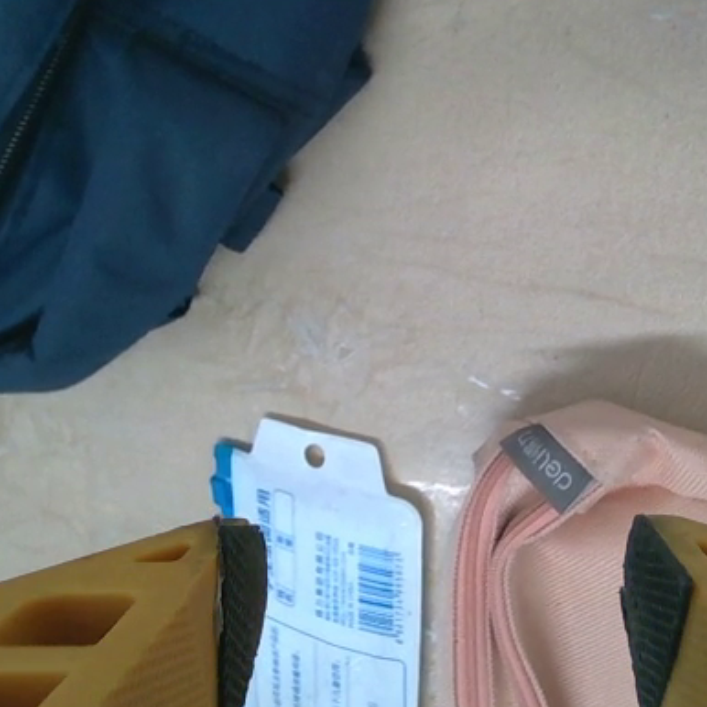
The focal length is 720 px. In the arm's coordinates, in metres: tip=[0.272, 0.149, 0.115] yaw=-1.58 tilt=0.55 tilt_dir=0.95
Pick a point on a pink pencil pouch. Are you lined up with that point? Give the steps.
Pink pencil pouch: at (572, 603)
Where the gripper would land: (628, 361)
Error right in the picture ≈ -0.010 m
Error up in the picture ≈ -0.066 m
Picture right, in the arm's axes = (cos(yaw), sin(yaw)) = (cos(-1.58), sin(-1.58)) = (-0.009, -1.000)
Picture up, in the arm's axes = (-sin(yaw), cos(yaw)) = (1.000, -0.009)
Move = error right · picture right + error up · picture up = -0.010 · (-0.009, -1.000) + (-0.066) · (1.000, -0.009) = (-0.066, 0.011) m
Goal = tip + move = (0.272, 0.149) + (-0.066, 0.011) = (0.206, 0.160) m
Length of the move = √((-0.066)² + 0.011²) = 0.067 m
Lined up (within 0.02 m)? 0.067 ≥ 0.02, so no
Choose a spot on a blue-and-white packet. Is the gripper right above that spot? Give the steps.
Blue-and-white packet: at (334, 570)
Where the gripper would land: (628, 361)
Error right in the picture ≈ -0.094 m
Error up in the picture ≈ -0.083 m
Picture right, in the arm's axes = (cos(yaw), sin(yaw)) = (cos(-1.58), sin(-1.58)) = (-0.009, -1.000)
Picture up, in the arm's axes = (-sin(yaw), cos(yaw)) = (1.000, -0.009)
Move = error right · picture right + error up · picture up = -0.094 · (-0.009, -1.000) + (-0.083) · (1.000, -0.009) = (-0.082, 0.095) m
Goal = tip + move = (0.272, 0.149) + (-0.082, 0.095) = (0.190, 0.244) m
Length of the move = √((-0.082)² + 0.095²) = 0.125 m
Lined up (within 0.02 m)? 0.125 ≥ 0.02, so no
